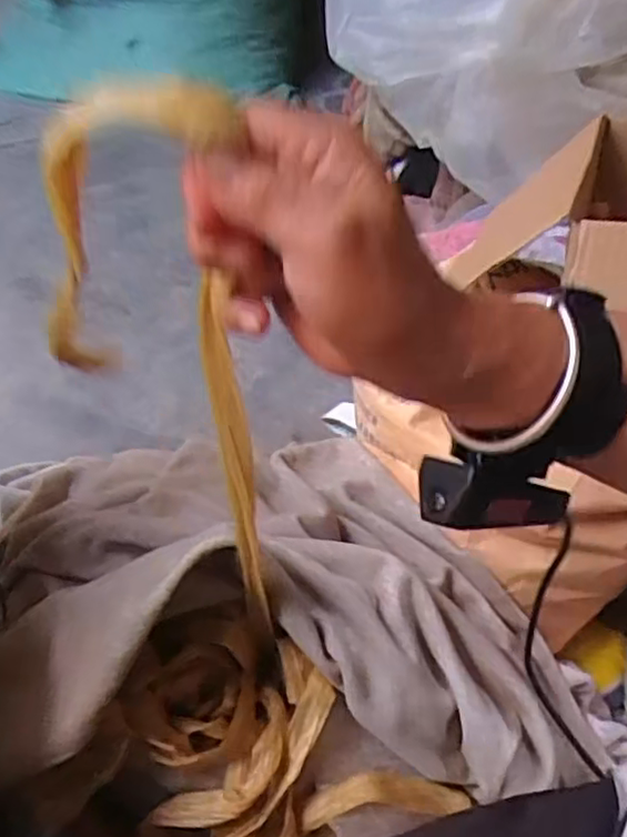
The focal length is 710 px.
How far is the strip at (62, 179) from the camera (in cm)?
39.2
